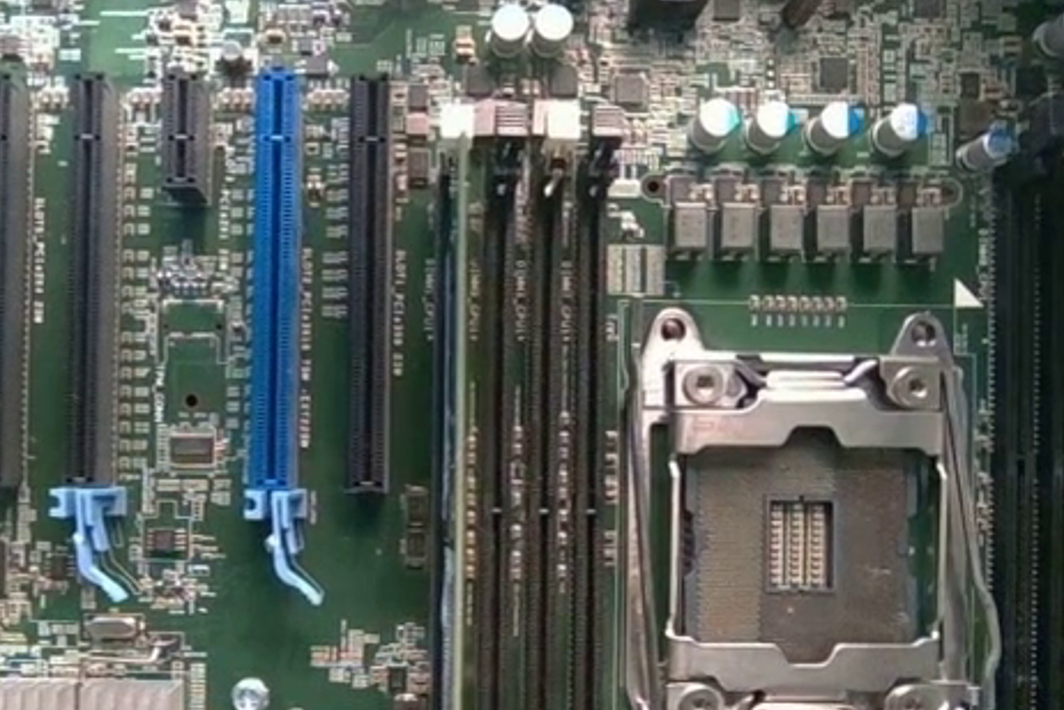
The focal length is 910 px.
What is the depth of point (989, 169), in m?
0.201
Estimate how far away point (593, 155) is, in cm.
19.1
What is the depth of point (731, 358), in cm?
19.9
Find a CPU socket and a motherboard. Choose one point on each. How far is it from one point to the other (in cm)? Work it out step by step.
CPU socket: at (793, 593), depth ≈ 19.9 cm
Motherboard: at (378, 363), depth ≈ 19.7 cm
Offset in the image plane ≈ 10.4 cm
Depth offset = 19.9 - 19.7 = 0.2 cm
Distance = √(offset in the image plane² + depth offset²) = √(10.4² + 0.2²) = 10.4 cm
